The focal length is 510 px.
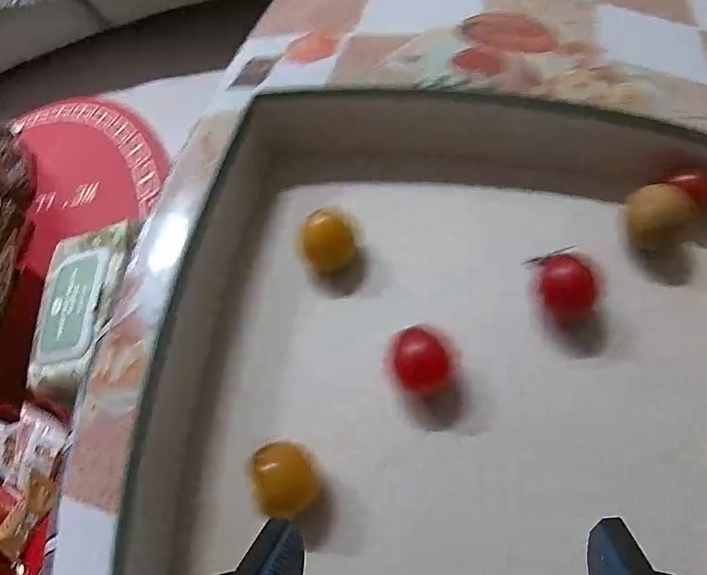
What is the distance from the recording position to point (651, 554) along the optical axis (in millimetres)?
123

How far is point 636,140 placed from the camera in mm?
171

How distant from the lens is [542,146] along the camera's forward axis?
18.8 centimetres

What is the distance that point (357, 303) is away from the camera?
0.181 metres

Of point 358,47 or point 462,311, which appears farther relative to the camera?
point 358,47

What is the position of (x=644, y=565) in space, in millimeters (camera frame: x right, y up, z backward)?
(56, -53, -77)

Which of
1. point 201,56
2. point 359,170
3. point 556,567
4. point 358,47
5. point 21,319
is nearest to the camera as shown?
point 556,567

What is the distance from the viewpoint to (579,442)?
144mm

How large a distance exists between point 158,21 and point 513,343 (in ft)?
5.243

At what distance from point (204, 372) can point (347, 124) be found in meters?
0.110

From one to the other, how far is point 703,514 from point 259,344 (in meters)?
0.165

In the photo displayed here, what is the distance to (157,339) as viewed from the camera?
0.153 meters

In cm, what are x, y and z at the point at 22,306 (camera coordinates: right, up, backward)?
(-31.8, 0.0, -41.7)

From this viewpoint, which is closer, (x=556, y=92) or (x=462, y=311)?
(x=462, y=311)

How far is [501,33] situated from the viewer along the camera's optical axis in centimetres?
24.5

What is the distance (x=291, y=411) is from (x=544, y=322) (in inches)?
3.59

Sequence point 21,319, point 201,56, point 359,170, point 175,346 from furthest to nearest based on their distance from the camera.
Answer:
point 201,56 > point 21,319 > point 359,170 > point 175,346

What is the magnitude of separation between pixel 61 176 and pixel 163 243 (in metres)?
0.474

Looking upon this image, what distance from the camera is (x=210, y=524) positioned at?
0.154m

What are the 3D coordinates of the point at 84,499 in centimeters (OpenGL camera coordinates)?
(-11.2, -7.6, -17.3)

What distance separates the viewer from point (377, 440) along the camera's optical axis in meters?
0.156

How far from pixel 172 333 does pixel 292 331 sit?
43mm

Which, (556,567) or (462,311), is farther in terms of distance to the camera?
(462,311)
